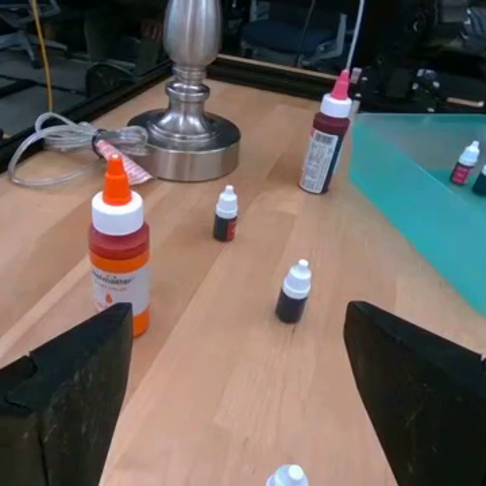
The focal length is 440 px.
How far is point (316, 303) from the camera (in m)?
0.327
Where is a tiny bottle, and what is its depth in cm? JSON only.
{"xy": [228, 200], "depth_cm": 35.8}
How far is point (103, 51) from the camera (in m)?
3.313
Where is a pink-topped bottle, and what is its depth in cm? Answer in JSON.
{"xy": [332, 116], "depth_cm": 40.6}
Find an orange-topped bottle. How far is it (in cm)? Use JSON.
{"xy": [120, 228], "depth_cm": 23.3}
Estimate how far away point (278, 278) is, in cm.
34.5
